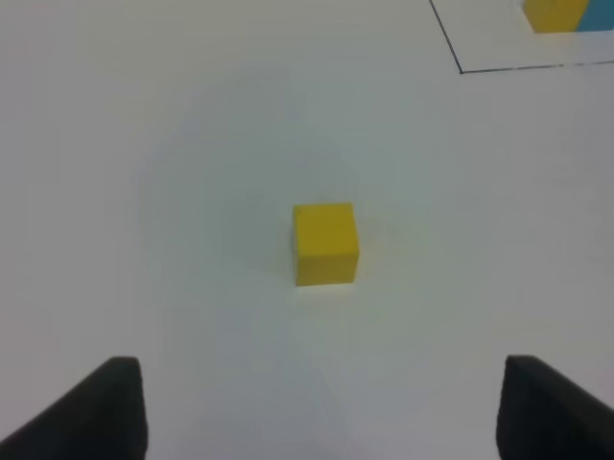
1. Quick sanity check: the spot at pixel column 317, row 266 more than 16 centimetres out from the camera?
yes
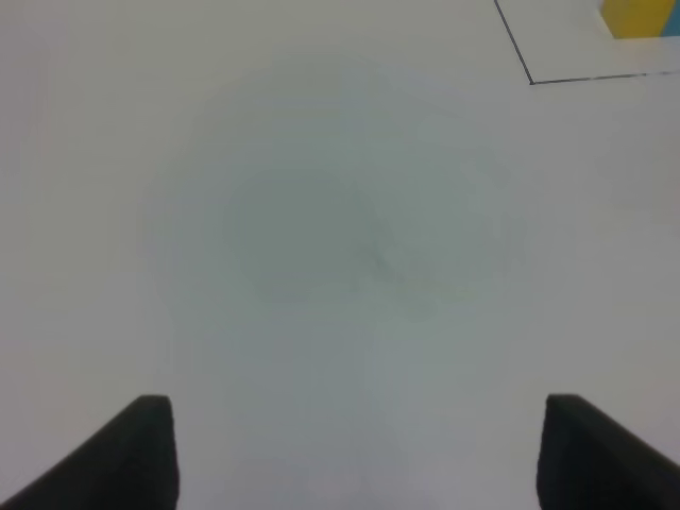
2. Quick sanity check: the spot at pixel column 99, row 239 more than 23 centimetres out from the camera?
yes
